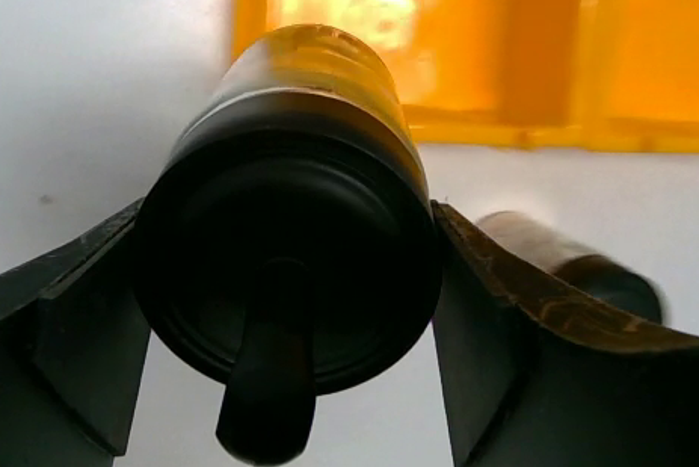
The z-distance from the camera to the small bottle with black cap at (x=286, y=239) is 11.3 centimeters.
